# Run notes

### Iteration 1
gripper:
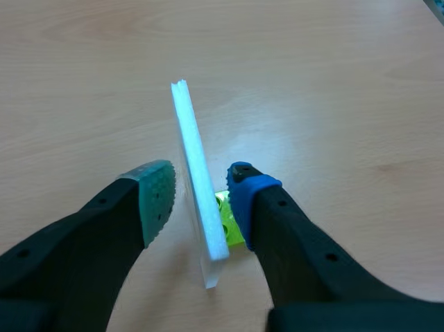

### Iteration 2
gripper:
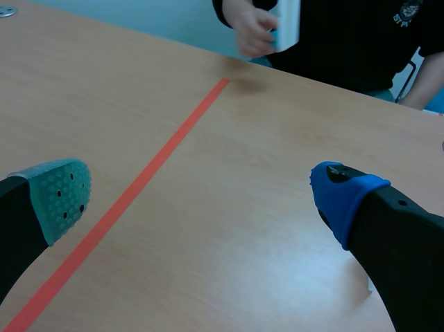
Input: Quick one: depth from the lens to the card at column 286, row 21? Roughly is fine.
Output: 446 mm.
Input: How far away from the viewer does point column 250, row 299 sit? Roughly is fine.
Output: 306 mm.
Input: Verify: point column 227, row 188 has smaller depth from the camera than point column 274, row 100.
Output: Yes.
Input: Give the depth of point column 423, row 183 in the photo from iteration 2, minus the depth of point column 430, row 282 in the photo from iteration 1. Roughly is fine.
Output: 270 mm.
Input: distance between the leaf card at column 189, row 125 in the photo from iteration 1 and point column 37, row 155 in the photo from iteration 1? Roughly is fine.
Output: 157 mm.
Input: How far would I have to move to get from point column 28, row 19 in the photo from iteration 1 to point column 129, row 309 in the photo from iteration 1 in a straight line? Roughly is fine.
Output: 271 mm.
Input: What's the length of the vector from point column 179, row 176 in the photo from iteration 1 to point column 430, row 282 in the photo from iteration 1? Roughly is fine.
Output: 170 mm.
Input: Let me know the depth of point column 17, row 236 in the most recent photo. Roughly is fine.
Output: 81 mm.
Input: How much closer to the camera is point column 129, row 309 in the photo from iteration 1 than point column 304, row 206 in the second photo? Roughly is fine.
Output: 242 mm.
